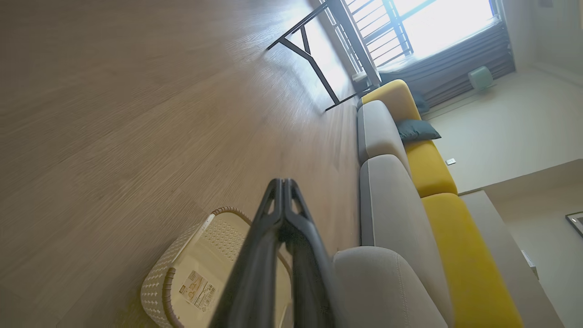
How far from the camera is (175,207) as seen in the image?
1.743ft

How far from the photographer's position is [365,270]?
69.8 cm

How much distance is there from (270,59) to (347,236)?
3.602 feet

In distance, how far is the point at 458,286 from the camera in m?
1.266

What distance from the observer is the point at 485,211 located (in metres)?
1.782

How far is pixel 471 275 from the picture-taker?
127.8 cm

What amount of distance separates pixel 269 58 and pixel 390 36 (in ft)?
8.960

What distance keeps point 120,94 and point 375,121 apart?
7.035ft

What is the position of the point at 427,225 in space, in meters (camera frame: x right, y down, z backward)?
(0.903, 0.450, -1.431)

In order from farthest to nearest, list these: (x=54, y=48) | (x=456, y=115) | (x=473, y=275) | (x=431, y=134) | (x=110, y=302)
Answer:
(x=456, y=115) → (x=431, y=134) → (x=473, y=275) → (x=54, y=48) → (x=110, y=302)

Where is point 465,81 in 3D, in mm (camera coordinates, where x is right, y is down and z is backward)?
(2430, -1034, -2999)

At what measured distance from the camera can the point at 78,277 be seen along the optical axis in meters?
0.353

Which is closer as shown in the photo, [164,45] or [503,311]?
[164,45]

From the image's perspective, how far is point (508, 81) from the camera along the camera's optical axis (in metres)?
2.751

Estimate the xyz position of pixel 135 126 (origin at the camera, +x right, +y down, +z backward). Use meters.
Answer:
(-0.369, -0.071, -0.530)

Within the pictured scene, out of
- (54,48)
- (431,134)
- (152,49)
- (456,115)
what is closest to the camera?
(54,48)

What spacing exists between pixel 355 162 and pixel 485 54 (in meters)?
2.579

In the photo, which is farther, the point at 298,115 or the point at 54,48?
the point at 298,115

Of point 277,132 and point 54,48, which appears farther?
point 277,132

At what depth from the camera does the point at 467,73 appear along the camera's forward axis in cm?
293.7

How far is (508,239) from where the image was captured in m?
1.531

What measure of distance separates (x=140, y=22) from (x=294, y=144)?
0.765 metres

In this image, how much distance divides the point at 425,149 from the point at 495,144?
691 mm
